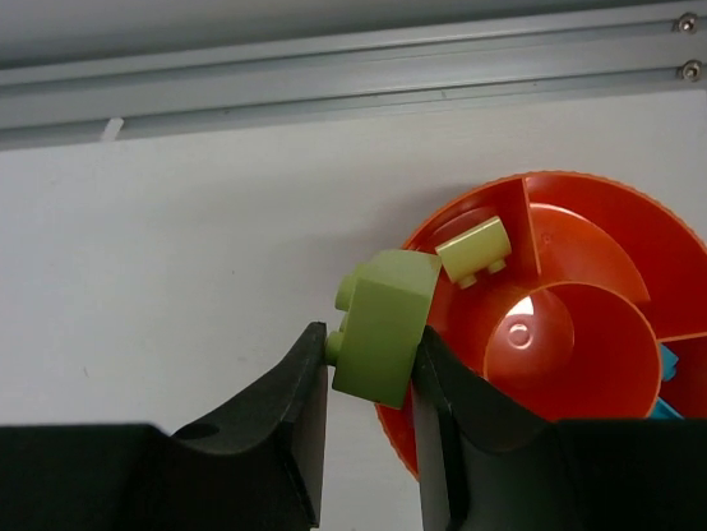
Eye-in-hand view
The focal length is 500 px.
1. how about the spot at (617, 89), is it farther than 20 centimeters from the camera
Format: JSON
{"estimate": true}
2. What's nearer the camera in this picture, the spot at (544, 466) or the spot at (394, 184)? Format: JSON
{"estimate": "spot at (544, 466)"}
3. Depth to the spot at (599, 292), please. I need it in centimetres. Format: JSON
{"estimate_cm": 17.5}
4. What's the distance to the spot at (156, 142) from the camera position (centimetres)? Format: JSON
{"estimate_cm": 31.7}
